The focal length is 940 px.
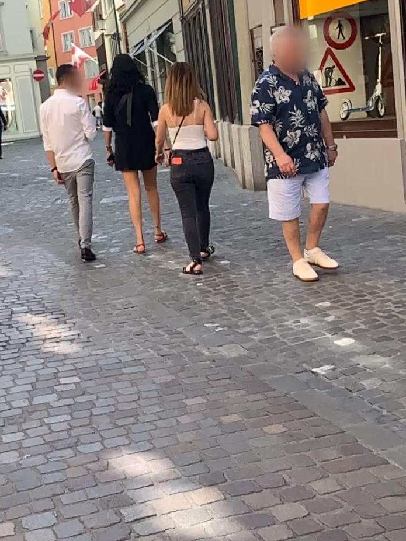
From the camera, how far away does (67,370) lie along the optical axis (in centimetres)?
477

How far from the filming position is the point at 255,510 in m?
3.00

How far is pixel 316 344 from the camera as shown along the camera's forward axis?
4854mm

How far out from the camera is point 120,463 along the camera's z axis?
3.49m

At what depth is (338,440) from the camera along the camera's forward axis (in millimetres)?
3552

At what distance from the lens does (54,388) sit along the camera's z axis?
450 cm

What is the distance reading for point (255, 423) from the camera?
3821mm
